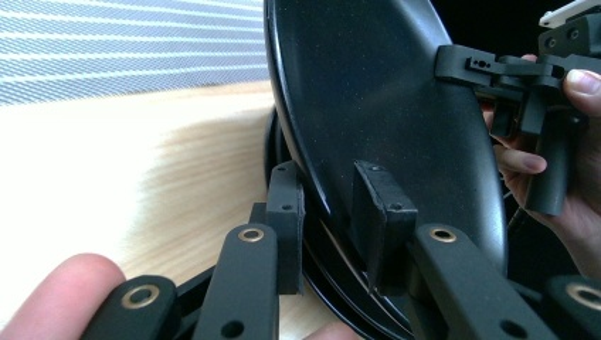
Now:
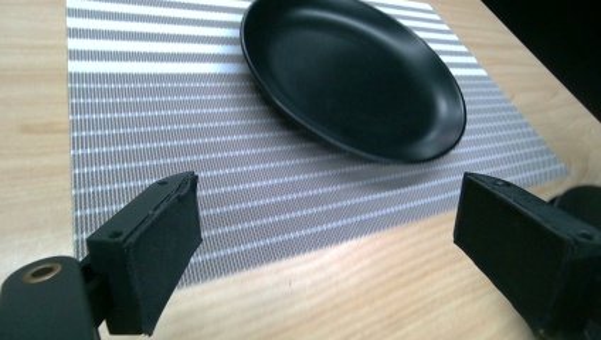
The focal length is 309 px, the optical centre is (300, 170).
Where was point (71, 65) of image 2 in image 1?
out of view
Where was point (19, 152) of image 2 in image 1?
out of view
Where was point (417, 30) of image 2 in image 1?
out of view
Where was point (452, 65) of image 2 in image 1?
out of view
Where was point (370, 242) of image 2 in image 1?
[20, 113]
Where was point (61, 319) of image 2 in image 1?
on the gripper
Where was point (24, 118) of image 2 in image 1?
out of view
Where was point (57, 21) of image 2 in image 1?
out of view
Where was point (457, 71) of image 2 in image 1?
out of view
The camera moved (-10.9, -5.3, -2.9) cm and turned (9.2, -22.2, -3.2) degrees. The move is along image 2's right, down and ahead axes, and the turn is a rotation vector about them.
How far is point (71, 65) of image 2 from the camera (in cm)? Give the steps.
In image 1: out of view, so can't triangulate
Estimated depth ≈ 20.0 cm
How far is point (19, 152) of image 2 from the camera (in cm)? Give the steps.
In image 1: out of view, so can't triangulate
Estimated depth ≈ 16.3 cm
